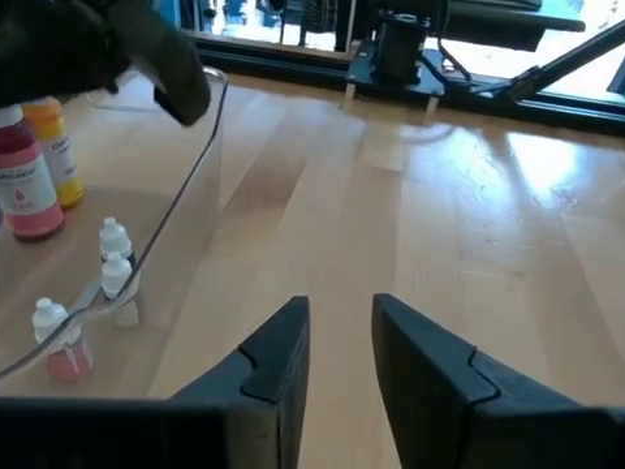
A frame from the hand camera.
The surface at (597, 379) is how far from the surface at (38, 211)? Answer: 36.9 centimeters
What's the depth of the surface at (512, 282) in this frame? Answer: 31.1 centimeters
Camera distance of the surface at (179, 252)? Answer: 30.4 centimeters
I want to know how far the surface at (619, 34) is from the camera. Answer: 47.3 centimeters
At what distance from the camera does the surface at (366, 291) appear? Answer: 28.9 centimeters
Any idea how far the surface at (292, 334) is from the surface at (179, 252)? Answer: 24.3 centimeters
